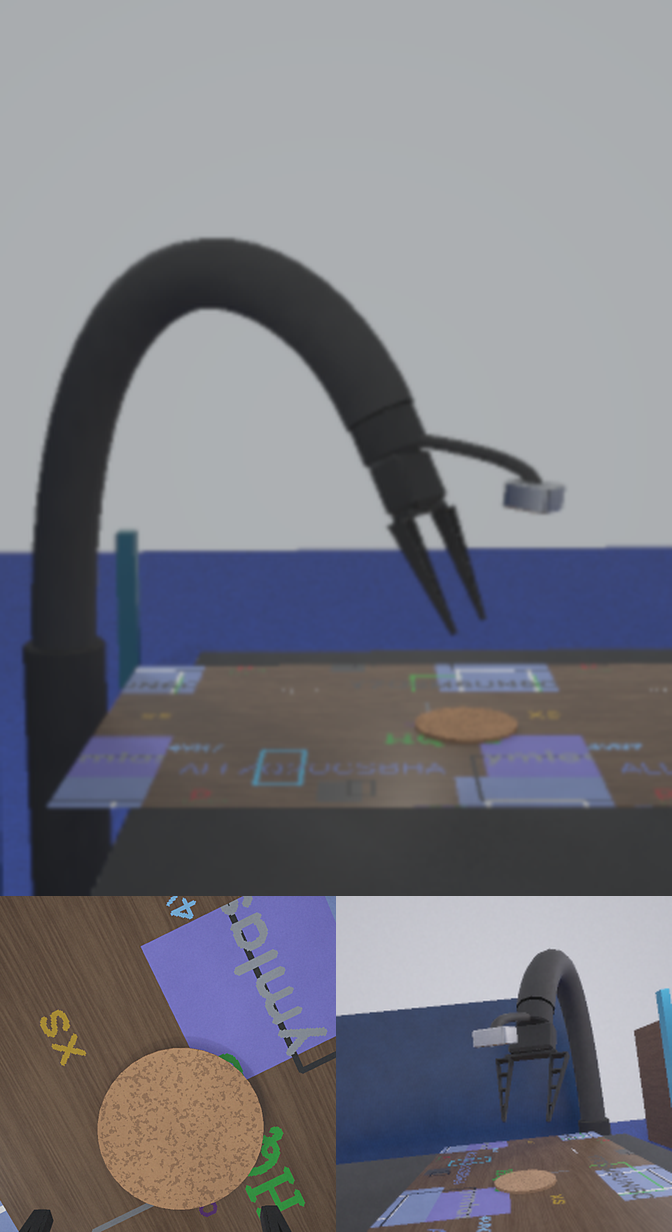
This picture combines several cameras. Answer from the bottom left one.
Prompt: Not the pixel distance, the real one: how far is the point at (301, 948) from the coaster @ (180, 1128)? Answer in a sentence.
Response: Taking depth into account, the point at (301, 948) and the coaster @ (180, 1128) are 4.7 inches apart.

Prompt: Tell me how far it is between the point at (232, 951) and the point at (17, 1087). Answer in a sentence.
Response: The segment joining the point at (232, 951) and the point at (17, 1087) has a length of 5.5 inches.

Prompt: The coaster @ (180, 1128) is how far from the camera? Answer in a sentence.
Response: Along the camera's viewing axis, the coaster @ (180, 1128) is 8.0 inches out.

